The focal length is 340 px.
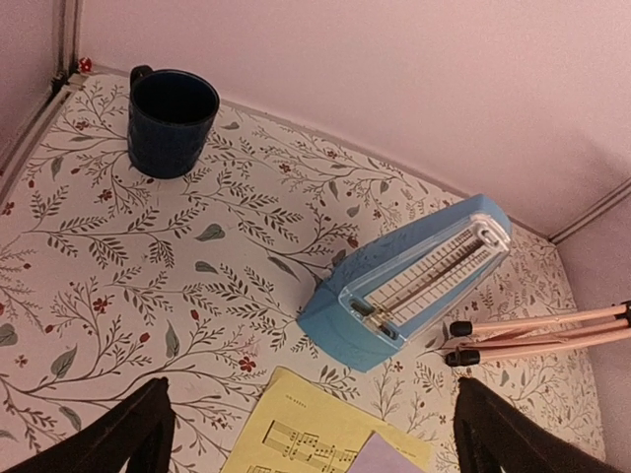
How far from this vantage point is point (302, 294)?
343 mm

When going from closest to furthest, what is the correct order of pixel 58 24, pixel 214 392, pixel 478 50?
pixel 214 392 → pixel 58 24 → pixel 478 50

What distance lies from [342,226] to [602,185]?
0.745m

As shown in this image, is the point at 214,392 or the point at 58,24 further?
the point at 58,24

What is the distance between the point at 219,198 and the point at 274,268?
98 millimetres

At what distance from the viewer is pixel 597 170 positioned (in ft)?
1.944

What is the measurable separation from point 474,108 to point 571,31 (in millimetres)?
217

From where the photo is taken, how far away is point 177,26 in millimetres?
359

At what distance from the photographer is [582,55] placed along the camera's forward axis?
14.61 inches

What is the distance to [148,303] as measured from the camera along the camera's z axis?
0.265m

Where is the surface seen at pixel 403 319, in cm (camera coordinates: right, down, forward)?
(7.9, 7.6, 27.8)

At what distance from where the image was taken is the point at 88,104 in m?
0.329

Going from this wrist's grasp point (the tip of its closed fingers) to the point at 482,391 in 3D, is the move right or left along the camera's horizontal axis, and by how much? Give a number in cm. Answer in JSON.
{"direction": "right", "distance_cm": 4.7}

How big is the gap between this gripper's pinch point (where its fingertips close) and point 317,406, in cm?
22.3

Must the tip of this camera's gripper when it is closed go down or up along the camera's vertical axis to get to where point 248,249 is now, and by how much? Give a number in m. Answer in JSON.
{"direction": "up", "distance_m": 0.034}

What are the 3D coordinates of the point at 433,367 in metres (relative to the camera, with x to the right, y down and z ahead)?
(0.148, 0.165, 0.372)

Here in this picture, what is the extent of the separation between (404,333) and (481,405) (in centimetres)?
22.0

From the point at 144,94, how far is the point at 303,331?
288 mm

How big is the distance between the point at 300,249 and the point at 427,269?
0.164m

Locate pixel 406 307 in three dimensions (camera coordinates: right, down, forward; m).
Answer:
(0.078, 0.063, 0.268)

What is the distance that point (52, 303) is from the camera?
22.1 cm

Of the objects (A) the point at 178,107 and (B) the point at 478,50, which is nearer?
(A) the point at 178,107

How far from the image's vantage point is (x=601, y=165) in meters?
0.574

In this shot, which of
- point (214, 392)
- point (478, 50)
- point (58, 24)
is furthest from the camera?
point (478, 50)

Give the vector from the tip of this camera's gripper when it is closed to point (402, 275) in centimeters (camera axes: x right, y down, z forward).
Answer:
(7.0, -1.8, 16.1)

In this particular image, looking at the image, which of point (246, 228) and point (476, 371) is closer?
point (246, 228)

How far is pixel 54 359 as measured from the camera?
0.201 metres
